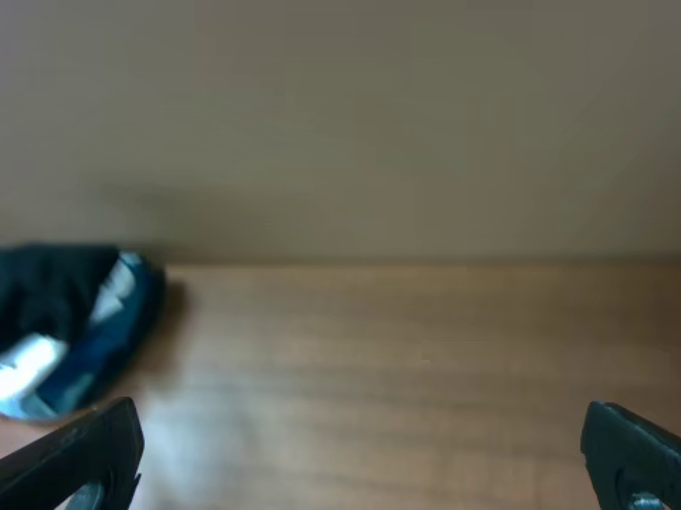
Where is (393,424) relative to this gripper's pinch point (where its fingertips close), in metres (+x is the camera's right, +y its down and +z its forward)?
(0.062, 0.180, 0.484)

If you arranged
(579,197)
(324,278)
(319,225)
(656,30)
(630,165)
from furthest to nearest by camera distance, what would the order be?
(324,278) → (319,225) → (579,197) → (630,165) → (656,30)

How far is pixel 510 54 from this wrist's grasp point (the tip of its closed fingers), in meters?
0.45

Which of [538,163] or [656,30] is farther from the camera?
[538,163]

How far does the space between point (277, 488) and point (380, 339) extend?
0.23 meters

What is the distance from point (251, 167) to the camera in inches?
24.62

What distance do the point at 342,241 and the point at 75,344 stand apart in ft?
1.33

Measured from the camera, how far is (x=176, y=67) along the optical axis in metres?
0.52

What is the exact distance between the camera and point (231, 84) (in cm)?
52.5

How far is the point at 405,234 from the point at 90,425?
62.2 cm

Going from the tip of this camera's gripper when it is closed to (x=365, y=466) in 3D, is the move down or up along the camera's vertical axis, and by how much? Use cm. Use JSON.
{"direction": "down", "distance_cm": 22.2}

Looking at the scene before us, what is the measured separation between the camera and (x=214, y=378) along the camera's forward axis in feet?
2.26

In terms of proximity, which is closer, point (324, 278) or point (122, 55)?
point (122, 55)

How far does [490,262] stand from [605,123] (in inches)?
10.87

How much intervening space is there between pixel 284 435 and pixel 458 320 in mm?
285

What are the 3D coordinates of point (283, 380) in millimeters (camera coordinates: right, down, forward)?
(-80, 178, 658)

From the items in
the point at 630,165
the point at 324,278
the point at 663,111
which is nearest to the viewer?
the point at 663,111

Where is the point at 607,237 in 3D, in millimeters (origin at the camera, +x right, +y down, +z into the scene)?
(376, -25, 619)

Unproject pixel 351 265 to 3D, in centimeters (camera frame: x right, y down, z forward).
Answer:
(1.9, 1.8, 76.7)

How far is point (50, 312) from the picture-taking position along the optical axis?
62.8 centimetres

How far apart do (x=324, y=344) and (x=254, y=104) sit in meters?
0.35

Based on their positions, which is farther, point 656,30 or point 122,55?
point 122,55

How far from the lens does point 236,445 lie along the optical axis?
2.009ft

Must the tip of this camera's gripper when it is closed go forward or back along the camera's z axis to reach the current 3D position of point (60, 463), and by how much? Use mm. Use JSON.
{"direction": "back", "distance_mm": 22}

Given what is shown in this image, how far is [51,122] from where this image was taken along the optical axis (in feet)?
2.04

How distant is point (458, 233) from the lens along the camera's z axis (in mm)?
661

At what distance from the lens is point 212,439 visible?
2.056 ft
